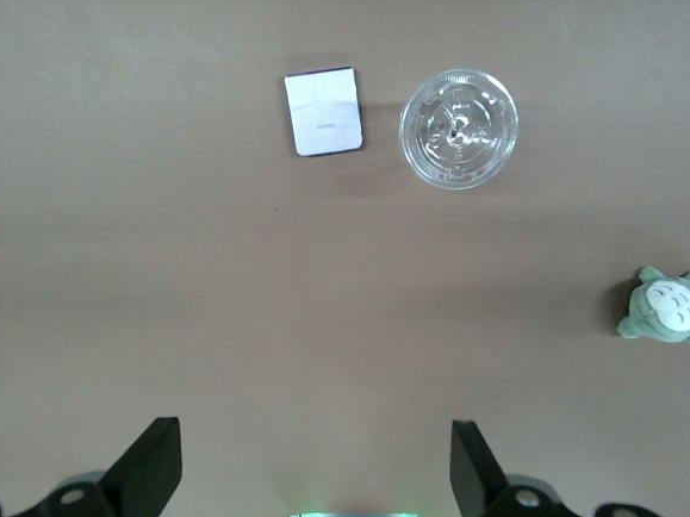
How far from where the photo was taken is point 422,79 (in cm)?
50.3

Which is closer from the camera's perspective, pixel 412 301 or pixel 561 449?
pixel 412 301

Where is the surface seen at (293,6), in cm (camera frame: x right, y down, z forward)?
(-5.4, -26.4, 48.3)

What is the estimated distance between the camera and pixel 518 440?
0.641 meters

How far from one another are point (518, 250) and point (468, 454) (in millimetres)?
476

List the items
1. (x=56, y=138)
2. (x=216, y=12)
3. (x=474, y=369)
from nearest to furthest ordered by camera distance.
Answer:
1. (x=216, y=12)
2. (x=56, y=138)
3. (x=474, y=369)

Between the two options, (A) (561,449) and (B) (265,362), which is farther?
(A) (561,449)

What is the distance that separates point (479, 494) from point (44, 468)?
0.754m

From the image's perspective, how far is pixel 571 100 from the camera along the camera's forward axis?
1.669 ft

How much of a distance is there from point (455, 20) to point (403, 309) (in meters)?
0.333

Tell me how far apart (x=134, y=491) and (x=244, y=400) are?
528mm

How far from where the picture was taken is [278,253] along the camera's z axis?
561 mm

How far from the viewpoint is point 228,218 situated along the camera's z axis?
1.801 feet

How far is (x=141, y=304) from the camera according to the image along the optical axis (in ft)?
1.907

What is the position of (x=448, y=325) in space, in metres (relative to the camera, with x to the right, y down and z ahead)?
(0.133, 0.087, 0.589)

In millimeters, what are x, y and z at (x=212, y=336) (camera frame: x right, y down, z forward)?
(-170, 101, 594)

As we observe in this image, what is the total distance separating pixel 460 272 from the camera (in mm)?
568

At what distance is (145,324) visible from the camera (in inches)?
23.21

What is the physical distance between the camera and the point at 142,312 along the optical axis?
585 mm

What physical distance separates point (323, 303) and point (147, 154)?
10.63 inches

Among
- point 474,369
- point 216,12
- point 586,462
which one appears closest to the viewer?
point 216,12

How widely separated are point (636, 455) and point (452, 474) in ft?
2.202

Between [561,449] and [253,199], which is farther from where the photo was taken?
[561,449]
